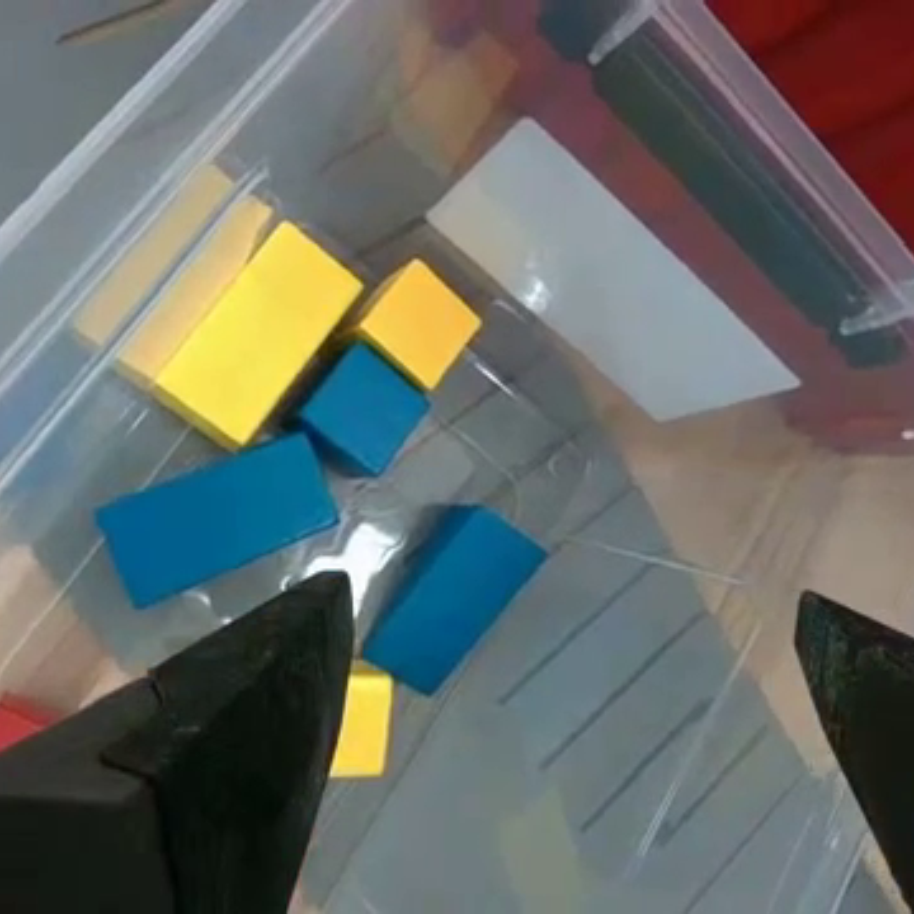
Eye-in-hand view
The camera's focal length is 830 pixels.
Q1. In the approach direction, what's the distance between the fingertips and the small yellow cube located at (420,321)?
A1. Approx. 17.3 cm

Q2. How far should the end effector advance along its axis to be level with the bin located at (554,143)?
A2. Approx. 13.2 cm

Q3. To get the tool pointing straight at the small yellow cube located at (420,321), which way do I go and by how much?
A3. Left 3.4 cm, up 0.8 cm

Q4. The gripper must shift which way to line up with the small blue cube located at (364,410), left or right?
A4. Left

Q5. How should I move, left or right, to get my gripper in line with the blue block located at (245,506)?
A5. Left

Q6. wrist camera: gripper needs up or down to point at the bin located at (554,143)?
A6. Up

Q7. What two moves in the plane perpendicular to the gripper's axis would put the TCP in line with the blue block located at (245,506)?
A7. Left 8.4 cm, down 4.0 cm

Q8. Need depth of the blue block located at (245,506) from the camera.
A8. Approx. 24.6 cm

